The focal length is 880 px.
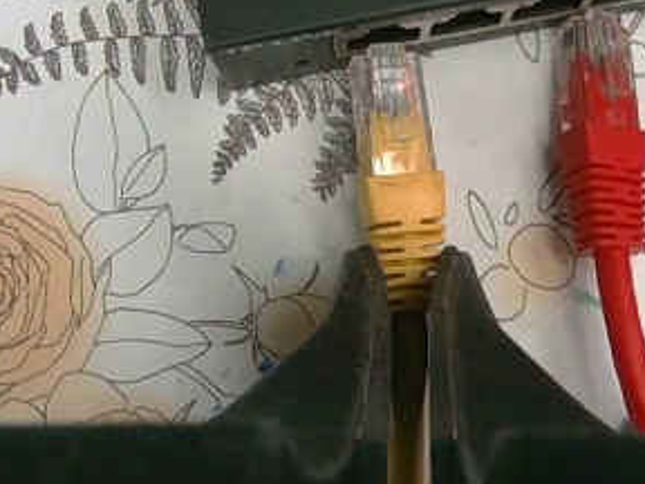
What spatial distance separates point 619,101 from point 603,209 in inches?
0.81

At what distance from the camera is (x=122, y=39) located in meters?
0.16

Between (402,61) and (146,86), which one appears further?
(146,86)

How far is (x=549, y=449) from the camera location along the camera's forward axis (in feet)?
0.11

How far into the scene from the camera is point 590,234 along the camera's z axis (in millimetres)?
142

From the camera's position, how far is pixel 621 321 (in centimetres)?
14.0

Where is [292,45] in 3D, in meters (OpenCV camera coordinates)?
(-0.005, -0.031, 0.140)

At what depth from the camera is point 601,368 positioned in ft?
0.51

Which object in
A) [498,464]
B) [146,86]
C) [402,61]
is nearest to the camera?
[498,464]

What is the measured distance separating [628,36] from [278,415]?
104mm

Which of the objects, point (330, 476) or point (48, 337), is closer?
point (330, 476)

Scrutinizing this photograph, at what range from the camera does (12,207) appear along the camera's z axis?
0.16m

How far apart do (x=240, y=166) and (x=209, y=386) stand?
0.127 ft

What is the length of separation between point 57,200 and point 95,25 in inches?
1.29

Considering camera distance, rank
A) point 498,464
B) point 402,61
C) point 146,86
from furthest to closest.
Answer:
point 146,86
point 402,61
point 498,464

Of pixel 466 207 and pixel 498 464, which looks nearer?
pixel 498 464

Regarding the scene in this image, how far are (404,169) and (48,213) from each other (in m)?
0.07

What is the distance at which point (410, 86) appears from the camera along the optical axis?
14.2 centimetres

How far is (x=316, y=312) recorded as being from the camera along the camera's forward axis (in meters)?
0.16

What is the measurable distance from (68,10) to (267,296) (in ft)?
0.21

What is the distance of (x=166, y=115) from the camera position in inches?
6.39

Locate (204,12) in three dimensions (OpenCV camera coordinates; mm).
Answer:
(-18, -36, 137)

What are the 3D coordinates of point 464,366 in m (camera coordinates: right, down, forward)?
(0.015, 0.013, 0.095)
